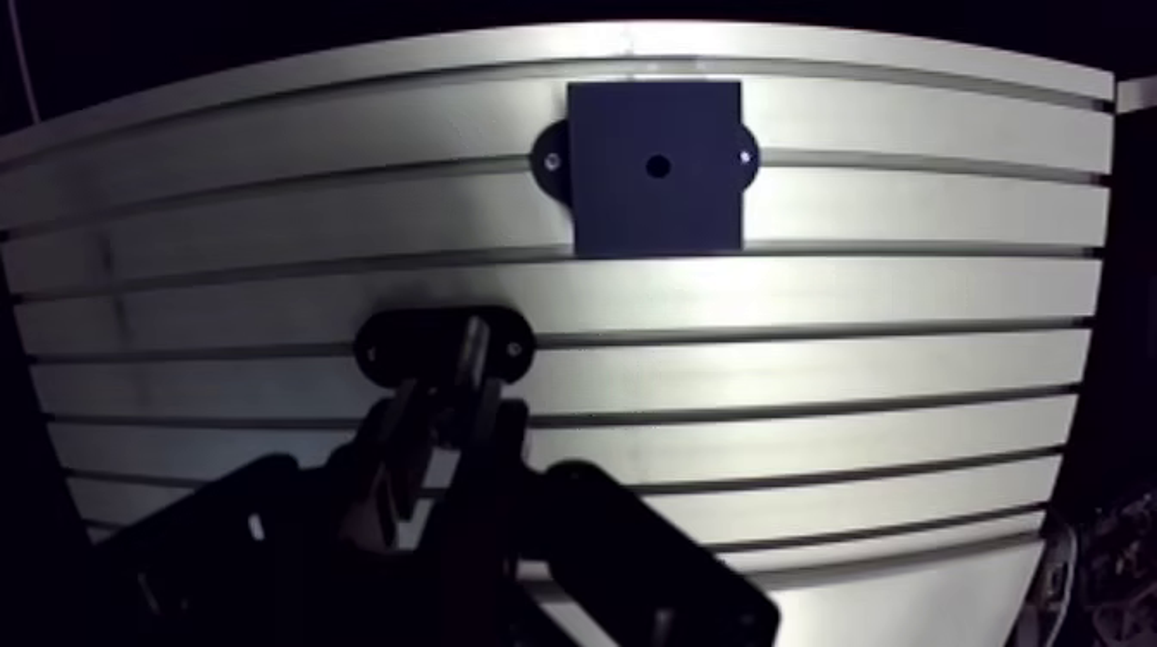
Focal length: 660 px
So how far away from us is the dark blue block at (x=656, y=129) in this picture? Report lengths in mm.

265 millimetres

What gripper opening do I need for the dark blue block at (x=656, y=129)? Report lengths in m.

0.07 metres

